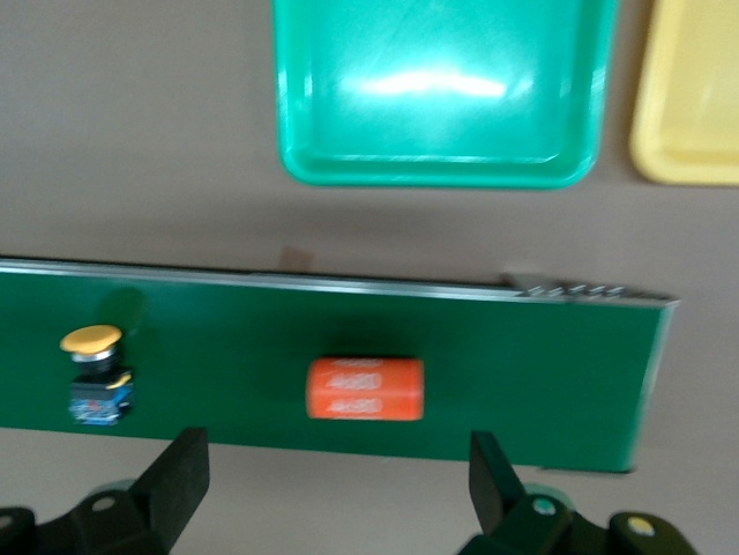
(1) I want to know how far the orange cylinder @ column 364, row 390 is from the camera. Use a full sentence.
Solution: The orange cylinder @ column 364, row 390 is at a depth of 308 millimeters.
(2) I want to know how far the point at column 189, row 100 is from the camera. Use a full sentence.
Solution: The point at column 189, row 100 is at a depth of 377 millimeters.
(3) I want to know how far the point at column 307, row 236 is from the camera. Use a full sentence.
Solution: The point at column 307, row 236 is at a depth of 405 millimeters.
(4) I want to know how far the point at column 586, row 195 is from the camera. Use a full sentence.
Solution: The point at column 586, row 195 is at a depth of 379 millimeters.
